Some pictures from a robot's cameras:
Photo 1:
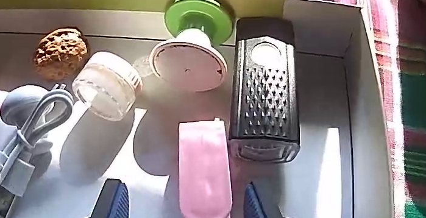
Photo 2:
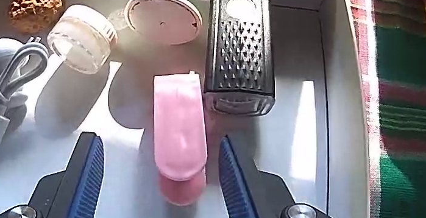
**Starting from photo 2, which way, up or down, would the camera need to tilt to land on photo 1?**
up

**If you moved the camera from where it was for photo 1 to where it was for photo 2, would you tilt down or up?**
down

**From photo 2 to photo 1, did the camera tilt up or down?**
up

